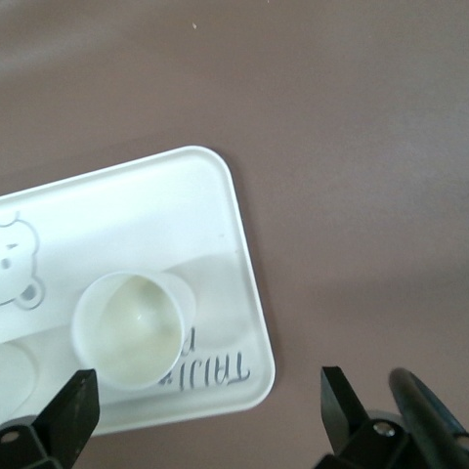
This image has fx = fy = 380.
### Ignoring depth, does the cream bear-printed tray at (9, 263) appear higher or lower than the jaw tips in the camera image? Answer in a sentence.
In the camera image, the cream bear-printed tray at (9, 263) appears higher than the jaw tips.

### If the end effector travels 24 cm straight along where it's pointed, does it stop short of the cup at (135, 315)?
no

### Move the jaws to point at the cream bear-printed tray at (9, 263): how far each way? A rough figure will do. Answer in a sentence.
To aim the arm at the cream bear-printed tray at (9, 263), jog it 19 cm left and 1 cm up.

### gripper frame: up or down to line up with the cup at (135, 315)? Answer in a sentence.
To aim directly at the cup at (135, 315), the end effector must shift, in its own frame, down.

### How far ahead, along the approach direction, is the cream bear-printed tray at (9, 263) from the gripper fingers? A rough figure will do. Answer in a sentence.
Along where the gripper points, the separation between its tips and the cream bear-printed tray at (9, 263) is 18 cm.

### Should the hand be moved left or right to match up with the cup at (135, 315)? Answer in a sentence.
To line up with the cup at (135, 315), the gripper must shift left.

